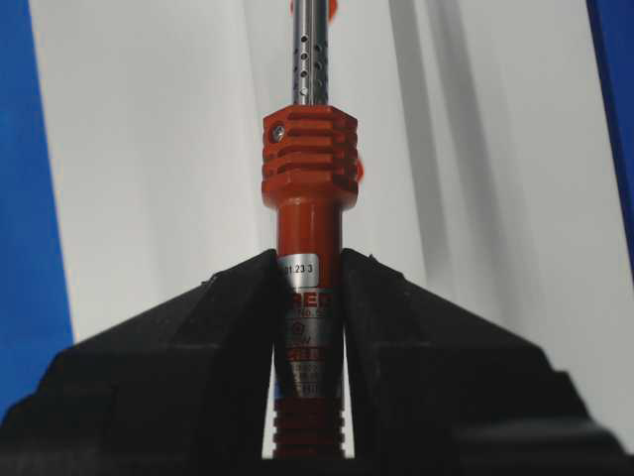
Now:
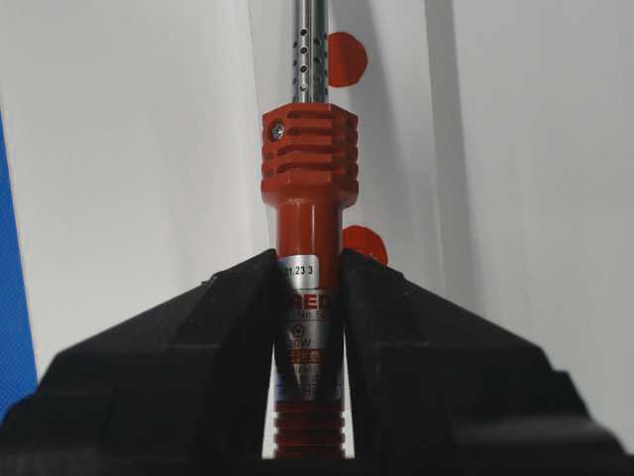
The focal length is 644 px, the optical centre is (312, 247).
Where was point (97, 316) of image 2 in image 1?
[120, 242]
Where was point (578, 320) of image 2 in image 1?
[536, 228]
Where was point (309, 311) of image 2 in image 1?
moved
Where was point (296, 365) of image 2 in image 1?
moved
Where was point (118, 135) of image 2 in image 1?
[135, 89]
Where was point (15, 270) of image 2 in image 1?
[50, 207]
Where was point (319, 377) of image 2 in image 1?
moved
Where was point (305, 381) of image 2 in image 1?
moved
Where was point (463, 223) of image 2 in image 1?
[430, 149]
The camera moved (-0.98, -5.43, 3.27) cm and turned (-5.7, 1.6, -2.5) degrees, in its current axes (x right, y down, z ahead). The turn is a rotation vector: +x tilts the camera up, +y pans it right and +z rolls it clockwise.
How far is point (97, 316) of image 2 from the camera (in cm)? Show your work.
In image 1: (120, 242)
Lens distortion: small
Without the rotation = (120, 242) rotated by (5.7, -1.6, 2.5) degrees = (101, 168)
Disparity in y = 168 - 316 = -148 px
Pixels from centre = 168 - 247 = -79 px
Depth = (focal length * move down - pixels from centre * move ahead) / disparity = (644 * (-5.43) - (-79) * 3.27) / (-148) = (-3496.92 - (-258.33)) / (-148) = -3238.59 / (-148) = 21.9 cm
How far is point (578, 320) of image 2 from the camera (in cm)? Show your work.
In image 1: (536, 228)
Lens distortion: small
Without the rotation = (536, 228) rotated by (5.7, -1.6, 2.5) degrees = (520, 173)
Disparity in y = 173 - 320 = -147 px
Pixels from centre = 173 - 247 = -74 px
Depth = (focal length * move down - pixels from centre * move ahead) / disparity = (644 * (-5.43) - (-74) * 3.27) / (-147) = (-3496.92 - (-241.98)) / (-147) = -3254.94 / (-147) = 22.1 cm
